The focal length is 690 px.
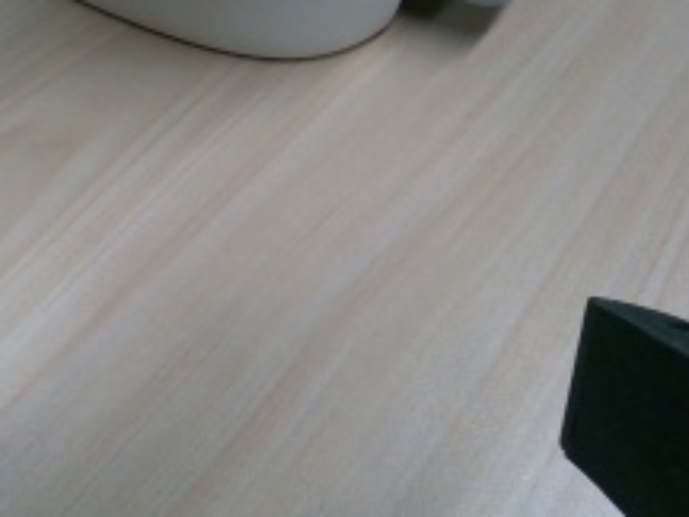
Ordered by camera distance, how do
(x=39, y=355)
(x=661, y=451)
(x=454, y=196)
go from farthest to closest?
1. (x=454, y=196)
2. (x=39, y=355)
3. (x=661, y=451)

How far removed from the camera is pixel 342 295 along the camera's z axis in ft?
0.606

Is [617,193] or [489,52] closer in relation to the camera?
[617,193]

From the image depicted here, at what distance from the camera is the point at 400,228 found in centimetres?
20.0

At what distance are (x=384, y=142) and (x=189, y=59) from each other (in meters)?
0.070

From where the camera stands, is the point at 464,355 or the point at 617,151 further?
the point at 617,151

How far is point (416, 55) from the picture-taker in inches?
9.50

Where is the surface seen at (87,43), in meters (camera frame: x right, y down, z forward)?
(-0.086, -0.073, 0.223)

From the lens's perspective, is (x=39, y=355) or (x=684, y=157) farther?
(x=684, y=157)

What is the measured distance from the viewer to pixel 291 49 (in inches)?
8.81

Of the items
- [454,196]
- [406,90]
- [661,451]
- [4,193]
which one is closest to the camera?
[661,451]

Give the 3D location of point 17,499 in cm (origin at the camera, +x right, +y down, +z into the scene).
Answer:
(-7.2, 5.4, 14.2)

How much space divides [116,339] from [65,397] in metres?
0.019

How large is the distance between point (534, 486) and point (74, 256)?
0.415 feet

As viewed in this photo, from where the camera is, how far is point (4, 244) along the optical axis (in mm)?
176

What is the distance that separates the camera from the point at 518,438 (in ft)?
0.560

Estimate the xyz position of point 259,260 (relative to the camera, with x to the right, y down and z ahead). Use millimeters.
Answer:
(-23, 0, 187)

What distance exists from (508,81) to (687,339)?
168 millimetres

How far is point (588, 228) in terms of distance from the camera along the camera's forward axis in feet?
0.689

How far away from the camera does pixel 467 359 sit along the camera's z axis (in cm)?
18.0

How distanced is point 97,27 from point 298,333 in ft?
0.435

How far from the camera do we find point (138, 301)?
0.570ft

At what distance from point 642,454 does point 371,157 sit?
13.8 cm
